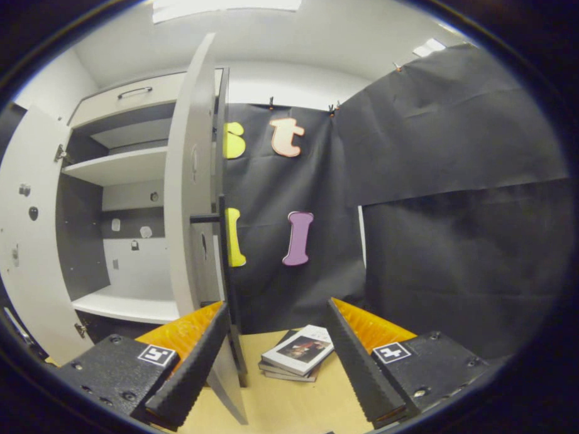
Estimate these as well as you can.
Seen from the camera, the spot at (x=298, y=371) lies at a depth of 42.8 centimeters.
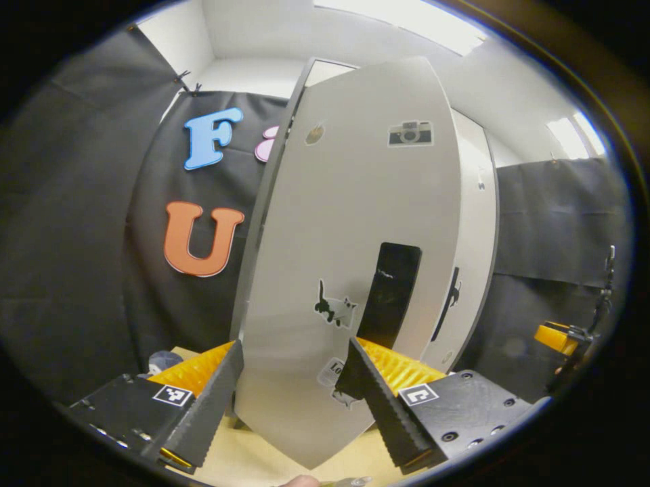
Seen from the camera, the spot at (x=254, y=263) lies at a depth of 31.2 centimeters.
